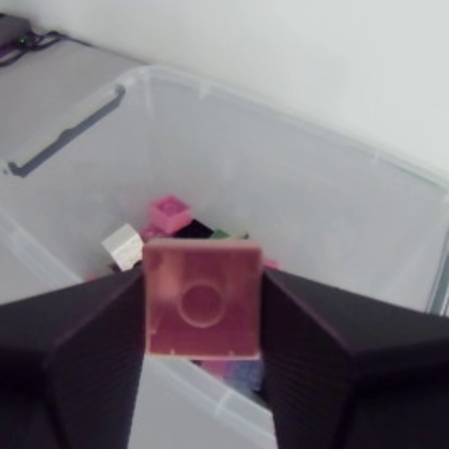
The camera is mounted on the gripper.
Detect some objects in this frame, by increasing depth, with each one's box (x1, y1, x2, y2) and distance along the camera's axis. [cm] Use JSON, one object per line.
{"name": "pink block", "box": [142, 238, 263, 360], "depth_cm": 9.6}
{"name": "white block", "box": [102, 224, 144, 271], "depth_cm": 34.1}
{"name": "pink block", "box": [147, 196, 193, 235], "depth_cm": 37.3}

